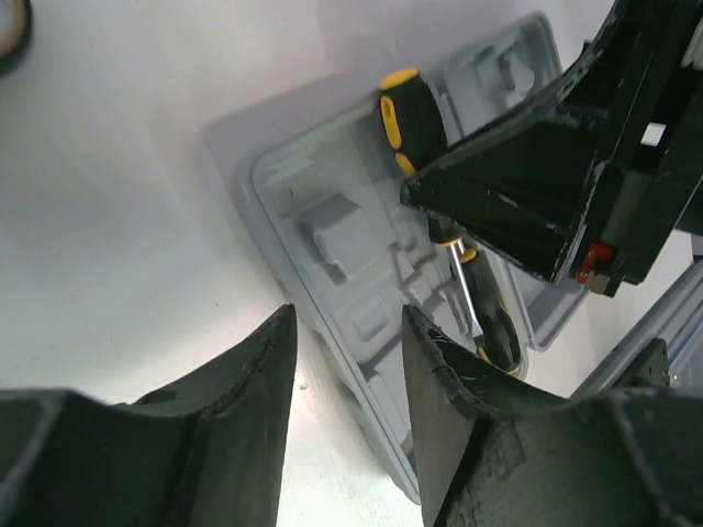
With 60 mm more along my pointing direction, would I still be short of the yellow-and-black screwdriver? Write 1 for yes and 0 for no.
Answer: 1
How big is the sideways gap from the hand to the yellow-and-black screwdriver, and which way in mm?
Answer: 28 mm right
